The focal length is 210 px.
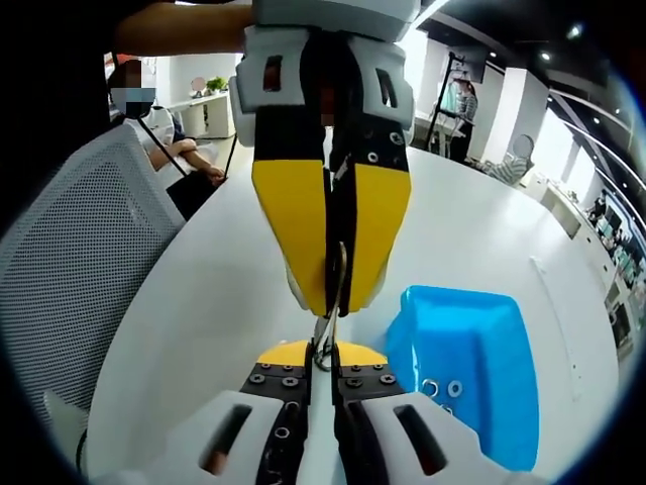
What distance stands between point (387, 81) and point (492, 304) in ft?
0.591

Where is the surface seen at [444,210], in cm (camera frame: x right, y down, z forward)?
(20.7, -6.3, 32.1)

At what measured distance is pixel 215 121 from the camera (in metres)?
2.588

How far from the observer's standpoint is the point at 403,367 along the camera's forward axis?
0.111m

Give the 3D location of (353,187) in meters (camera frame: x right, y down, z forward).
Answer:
(0.009, -0.018, 0.063)

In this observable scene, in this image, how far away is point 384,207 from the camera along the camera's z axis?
2.50 inches

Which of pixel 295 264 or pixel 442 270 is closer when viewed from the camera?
pixel 295 264

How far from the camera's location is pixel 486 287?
0.206 meters

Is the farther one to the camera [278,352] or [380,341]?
[380,341]

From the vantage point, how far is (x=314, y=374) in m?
0.133

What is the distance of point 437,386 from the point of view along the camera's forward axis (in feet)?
0.407

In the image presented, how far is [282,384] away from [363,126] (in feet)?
0.322

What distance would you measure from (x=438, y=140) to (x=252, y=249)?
7.724ft

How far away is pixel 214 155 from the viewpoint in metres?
0.843

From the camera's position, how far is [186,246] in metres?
0.202

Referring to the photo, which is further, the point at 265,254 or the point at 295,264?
the point at 265,254

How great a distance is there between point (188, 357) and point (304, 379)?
11.4 cm

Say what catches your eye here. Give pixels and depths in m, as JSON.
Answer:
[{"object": "container", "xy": [474, 354], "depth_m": 0.143}]
